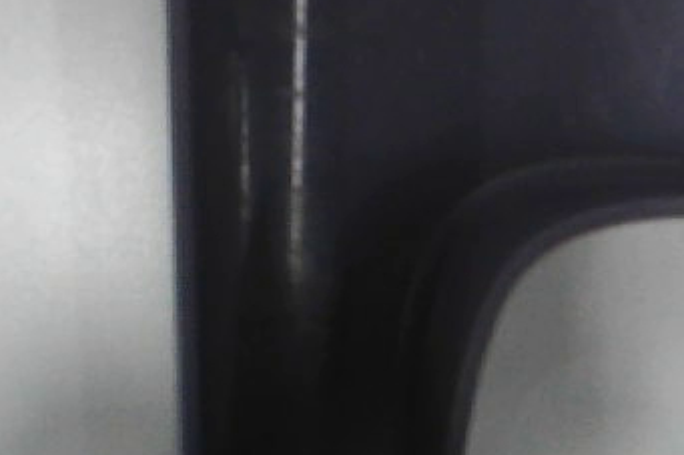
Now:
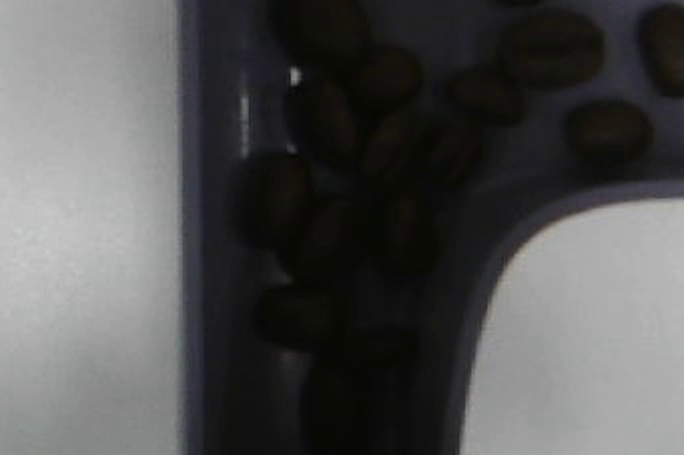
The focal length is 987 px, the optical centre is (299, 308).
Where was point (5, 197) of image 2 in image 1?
[43, 69]
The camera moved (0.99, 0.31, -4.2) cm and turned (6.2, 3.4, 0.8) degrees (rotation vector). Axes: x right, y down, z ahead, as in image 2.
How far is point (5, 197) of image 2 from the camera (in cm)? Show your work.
In image 1: (43, 69)
Lens distortion: small
With the camera's turn undone = (43, 69) rotated by (-6.2, -3.4, -0.8) degrees = (-17, 180)
Disparity in x = -17 - 5 = -22 px
Pixels from centre = -17 - 299 = -316 px
Depth = (focal length * move right - pixels from centre * move ahead) / disparity = (987 * 0.99 - (-316) * (-4.2)) / (-22) = (977.13 - 1327.2) / (-22) = -350.07 / (-22) = 15.9 cm
